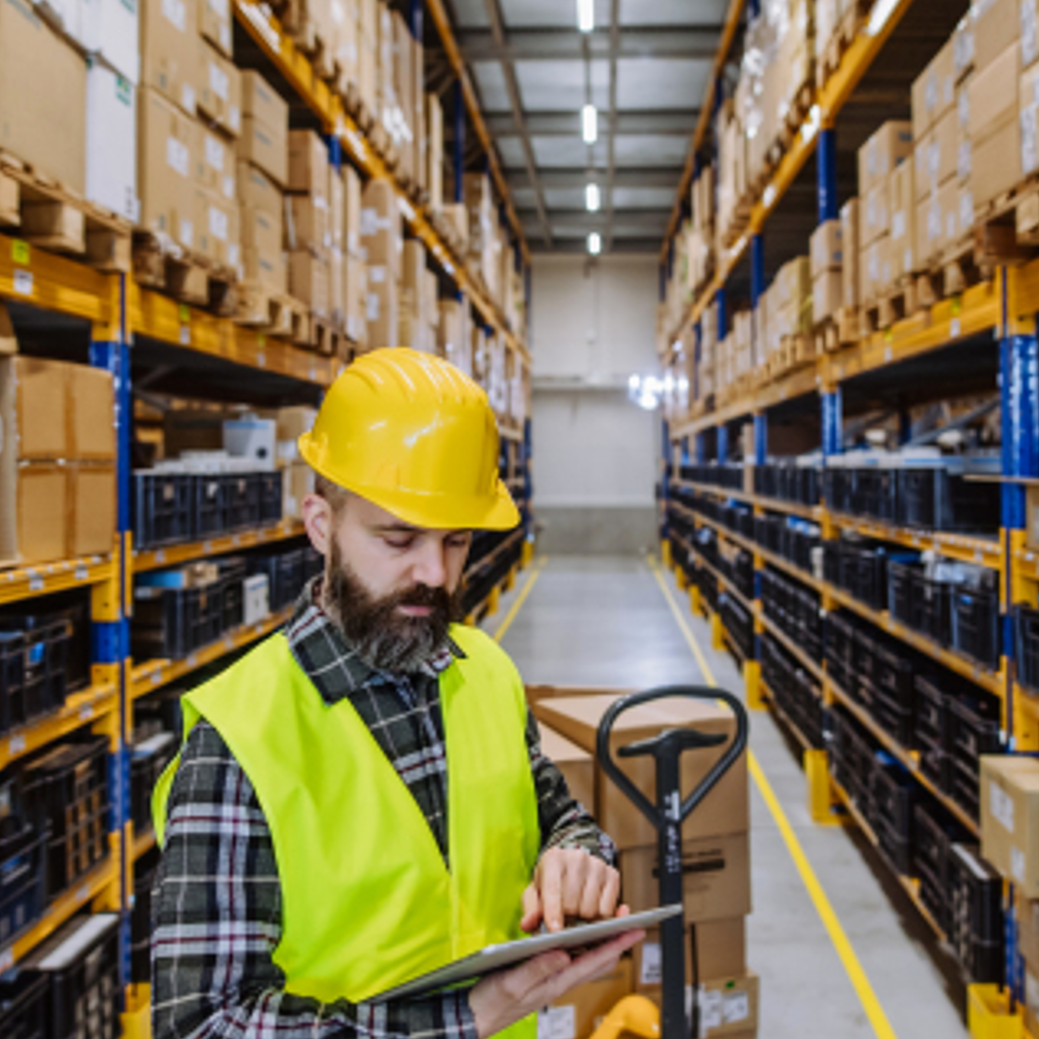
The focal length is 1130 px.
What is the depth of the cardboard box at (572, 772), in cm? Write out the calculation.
Edges: (538, 724), (594, 812)
Actual size ≈ 31.6 cm
Size in pixels = √((594 − 538)² + (812 − 724)²) = 104 px
Distance = focal length × actual size ÷ size in pixels = 1130 × 31.6 ÷ 104 = 343.3 cm
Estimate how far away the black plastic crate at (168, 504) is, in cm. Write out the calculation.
Edges: (149, 469), (149, 548)
Actual size ≈ 26.9 cm
Size in pixels = 548 − 469 = 79 px
Distance = focal length × actual size ÷ size in pixels = 1130 × 26.9 ÷ 79 = 384.8 cm
